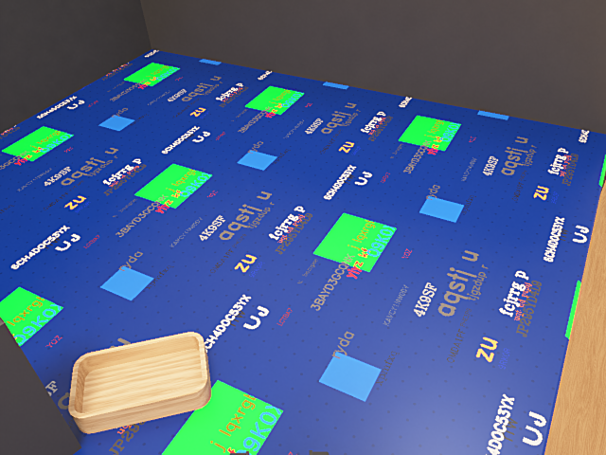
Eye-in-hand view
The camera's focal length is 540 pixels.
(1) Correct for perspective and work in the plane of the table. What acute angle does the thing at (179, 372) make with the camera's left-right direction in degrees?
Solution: 13°
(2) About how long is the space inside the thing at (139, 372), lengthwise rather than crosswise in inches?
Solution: 3.8 in
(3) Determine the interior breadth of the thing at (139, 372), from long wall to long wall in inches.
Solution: 2.1 in
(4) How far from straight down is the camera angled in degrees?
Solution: 50°
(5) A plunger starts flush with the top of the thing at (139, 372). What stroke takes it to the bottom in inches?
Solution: 0.7 in
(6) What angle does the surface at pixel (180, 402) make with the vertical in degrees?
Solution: 0°
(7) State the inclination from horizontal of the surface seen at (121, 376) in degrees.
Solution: 0°
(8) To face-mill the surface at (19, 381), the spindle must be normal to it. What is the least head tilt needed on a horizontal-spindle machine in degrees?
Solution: 0°
